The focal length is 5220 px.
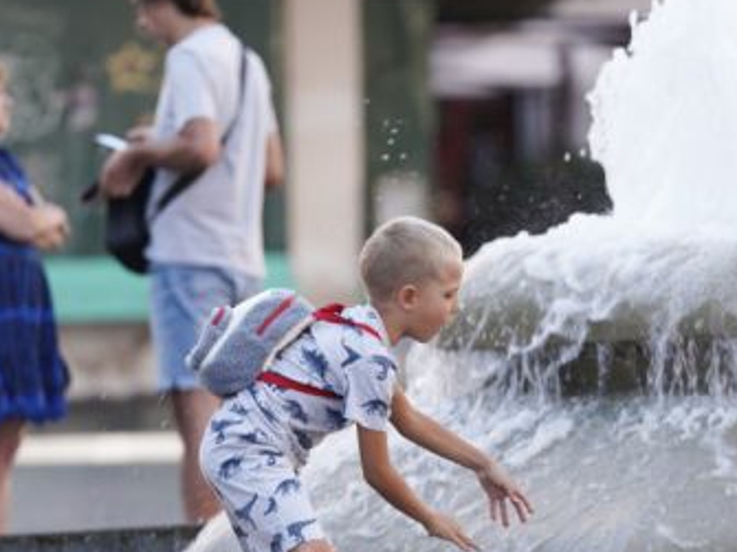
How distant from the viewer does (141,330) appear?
102 feet

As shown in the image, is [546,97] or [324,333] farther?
[546,97]

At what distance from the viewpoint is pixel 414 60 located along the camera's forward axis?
32.1m

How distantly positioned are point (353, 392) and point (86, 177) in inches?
880

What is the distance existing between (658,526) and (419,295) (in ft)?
3.55

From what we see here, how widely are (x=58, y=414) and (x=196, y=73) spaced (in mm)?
1037

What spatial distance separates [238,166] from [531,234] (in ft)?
7.24

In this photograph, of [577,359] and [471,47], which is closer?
[577,359]

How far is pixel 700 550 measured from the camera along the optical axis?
1042 centimetres

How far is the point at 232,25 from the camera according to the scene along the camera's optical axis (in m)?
31.3

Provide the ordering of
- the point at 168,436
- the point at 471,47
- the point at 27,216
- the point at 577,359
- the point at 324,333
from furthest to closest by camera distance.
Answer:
the point at 471,47 > the point at 168,436 > the point at 27,216 > the point at 577,359 > the point at 324,333

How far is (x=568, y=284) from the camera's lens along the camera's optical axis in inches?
449

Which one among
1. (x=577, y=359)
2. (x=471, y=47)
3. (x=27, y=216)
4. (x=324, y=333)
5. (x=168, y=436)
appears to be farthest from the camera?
(x=471, y=47)

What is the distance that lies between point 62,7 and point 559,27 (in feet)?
20.6

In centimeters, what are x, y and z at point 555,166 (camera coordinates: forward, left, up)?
(3524, -126, 74)

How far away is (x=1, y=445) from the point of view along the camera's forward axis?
14689mm

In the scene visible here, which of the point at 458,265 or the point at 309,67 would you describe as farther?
the point at 309,67

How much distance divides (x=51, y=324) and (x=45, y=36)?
1667 cm

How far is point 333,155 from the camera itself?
105 ft

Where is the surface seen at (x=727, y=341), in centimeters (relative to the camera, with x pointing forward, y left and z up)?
(1110, -76, -14)

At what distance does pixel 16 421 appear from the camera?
48.0 ft

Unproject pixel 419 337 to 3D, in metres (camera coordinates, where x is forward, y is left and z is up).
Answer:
(9.84, -0.10, -0.12)

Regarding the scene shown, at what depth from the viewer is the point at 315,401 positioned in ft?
32.2
